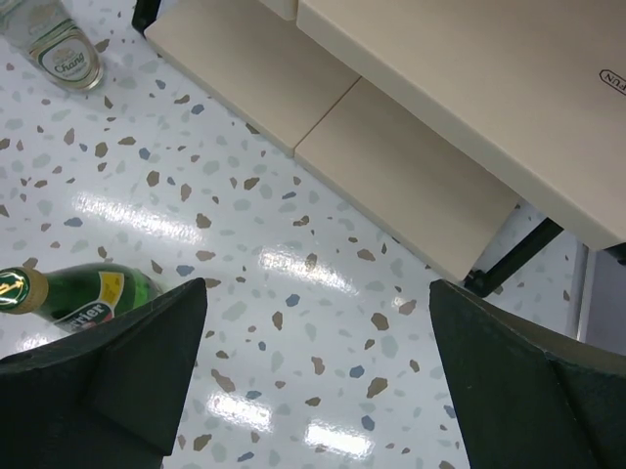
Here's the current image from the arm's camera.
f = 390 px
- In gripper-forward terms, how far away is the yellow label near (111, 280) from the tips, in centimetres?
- 8.6cm.
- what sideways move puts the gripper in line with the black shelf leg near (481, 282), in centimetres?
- Right by 17.1cm.
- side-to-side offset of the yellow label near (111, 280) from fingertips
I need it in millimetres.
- Left by 164mm.
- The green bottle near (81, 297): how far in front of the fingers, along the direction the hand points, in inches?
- 2.4in.
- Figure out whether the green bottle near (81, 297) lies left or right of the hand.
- Left.
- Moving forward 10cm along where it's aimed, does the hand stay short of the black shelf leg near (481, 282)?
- Yep.
